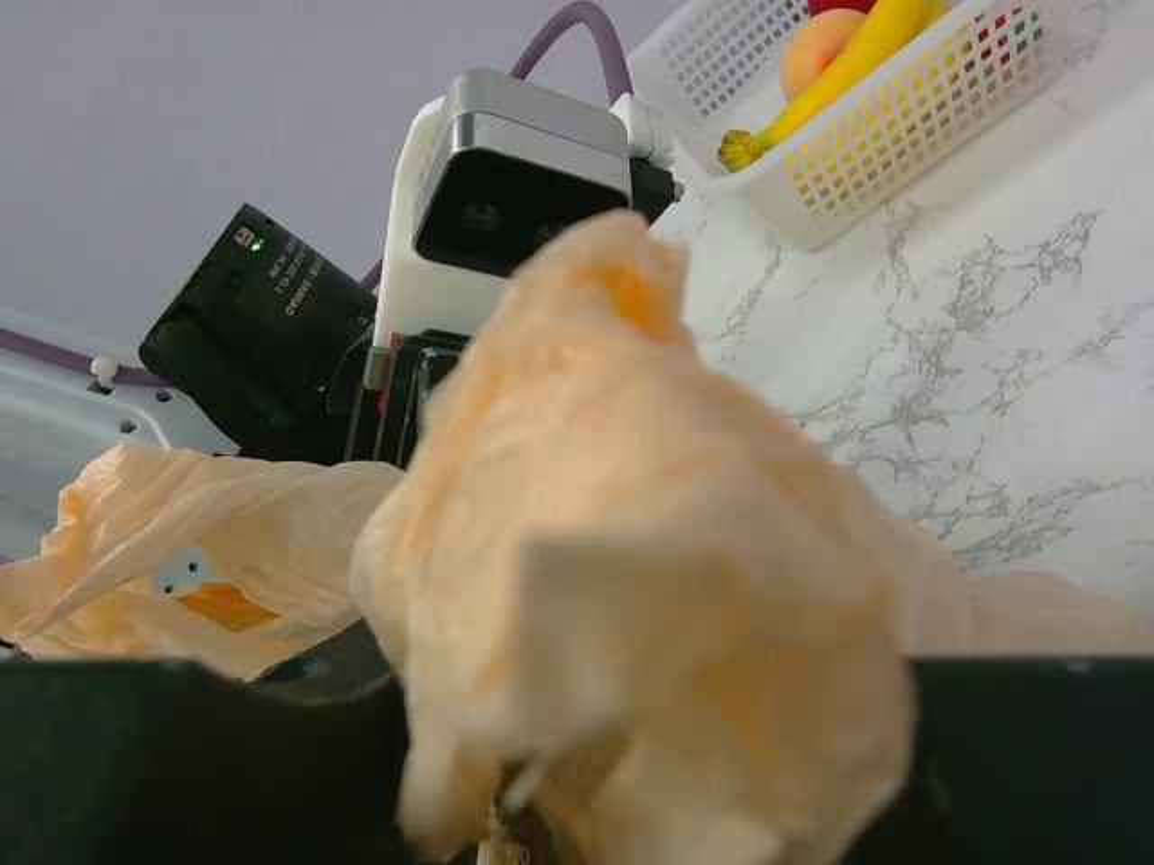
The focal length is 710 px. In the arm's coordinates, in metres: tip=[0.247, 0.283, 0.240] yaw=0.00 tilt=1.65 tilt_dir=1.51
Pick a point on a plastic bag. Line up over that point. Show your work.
Plastic bag: pixel (274, 527)
Where the gripper would land: (917, 820)
Error right in the image ~ -0.031 m
Error up in the image ~ -0.013 m (as if seen from straight overhead; perspective puts the point's pixel above the landing spot)
Image right, in the arm's axes = (cos(yaw), sin(yaw)) = (cos(0.00), sin(0.00)) = (1.000, 0.000)
Image up, in the arm's axes = (-sin(yaw), cos(yaw)) = (0.000, 1.000)
Move = error right * image right + error up * image up = -0.031 * (1.000, 0.000) + (-0.013) * (0.000, 1.000) = (-0.031, -0.013) m
Target = tip + move = (0.247, 0.283) + (-0.031, -0.013) = (0.216, 0.270) m
Distance to move = sqrt((-0.031)**2 + (-0.013)**2) = 0.034 m
Lined up to begin with (within 0.02 m)? 0.034 >= 0.02, so no
